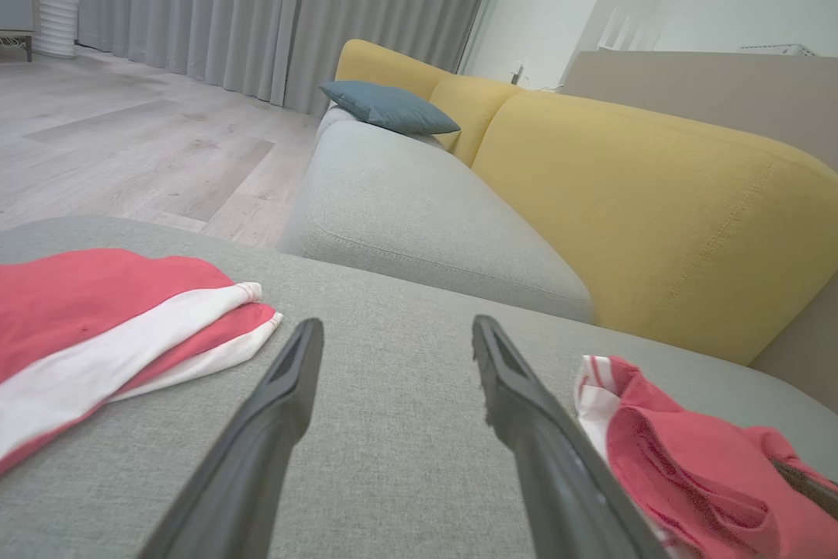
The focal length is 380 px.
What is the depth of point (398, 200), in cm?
68.7
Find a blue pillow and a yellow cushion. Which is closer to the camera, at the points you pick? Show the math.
Blue pillow: at (389, 107), depth ≈ 152.6 cm
Yellow cushion: at (696, 218), depth ≈ 59.1 cm
Comparison: 59.1 < 152.6
Closer: yellow cushion
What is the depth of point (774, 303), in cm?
62.0
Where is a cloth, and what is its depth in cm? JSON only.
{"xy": [41, 338], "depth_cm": 18.2}
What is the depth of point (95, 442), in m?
0.170
